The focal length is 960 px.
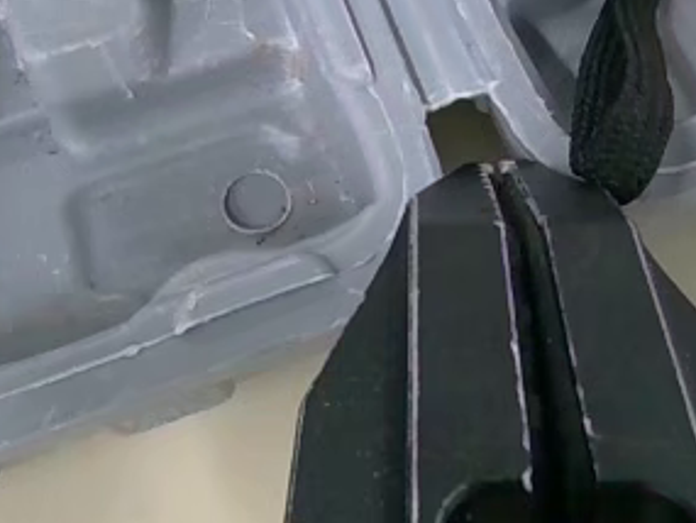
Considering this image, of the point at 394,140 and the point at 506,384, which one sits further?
the point at 394,140

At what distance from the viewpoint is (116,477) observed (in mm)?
113

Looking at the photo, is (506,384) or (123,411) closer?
(506,384)

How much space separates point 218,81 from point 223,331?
33 mm

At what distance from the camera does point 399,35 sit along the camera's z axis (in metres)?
0.099

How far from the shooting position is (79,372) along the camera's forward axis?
0.089 m

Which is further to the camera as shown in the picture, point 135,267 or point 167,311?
point 135,267

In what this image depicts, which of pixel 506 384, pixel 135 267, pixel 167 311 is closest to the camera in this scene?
pixel 506 384

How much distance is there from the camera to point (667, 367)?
0.210 feet

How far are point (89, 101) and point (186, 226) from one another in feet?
0.058

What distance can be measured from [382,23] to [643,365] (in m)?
0.050

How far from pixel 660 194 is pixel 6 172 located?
0.074 meters

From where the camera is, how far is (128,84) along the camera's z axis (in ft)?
0.343

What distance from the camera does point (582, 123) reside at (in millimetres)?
95

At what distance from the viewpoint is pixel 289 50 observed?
0.107m

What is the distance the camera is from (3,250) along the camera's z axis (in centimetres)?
11.1

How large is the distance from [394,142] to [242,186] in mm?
24

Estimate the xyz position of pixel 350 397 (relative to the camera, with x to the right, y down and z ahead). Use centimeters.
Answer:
(0.0, 0.9, 6.7)

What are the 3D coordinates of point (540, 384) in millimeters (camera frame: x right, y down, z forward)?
(14, 9, 69)

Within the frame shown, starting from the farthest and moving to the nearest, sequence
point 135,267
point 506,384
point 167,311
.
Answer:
point 135,267
point 167,311
point 506,384

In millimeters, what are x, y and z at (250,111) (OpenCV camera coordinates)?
(-11, -18, 111)

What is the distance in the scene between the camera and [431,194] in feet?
0.301
